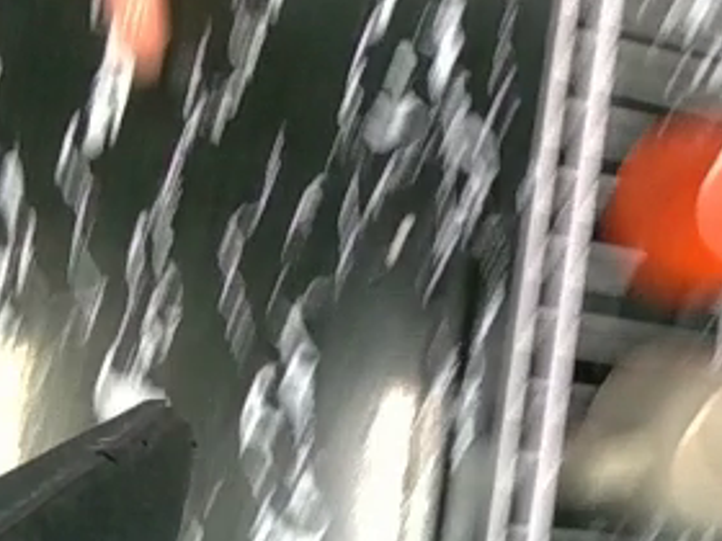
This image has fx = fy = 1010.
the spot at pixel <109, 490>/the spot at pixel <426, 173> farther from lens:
The spot at pixel <426, 173>
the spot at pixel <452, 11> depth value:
16.5 in
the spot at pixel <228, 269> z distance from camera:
15.7 in
